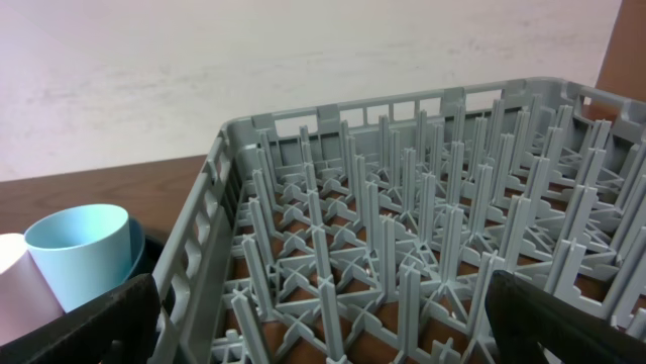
Prompt: To line up the gripper with the light blue cup, which way, left or right, should the gripper be moved in the camera's view?
A) right
B) left
Response: B

Prompt: Is less or more of the light blue cup found on the photo's right half than on its left half?
A) less
B) more
Response: A

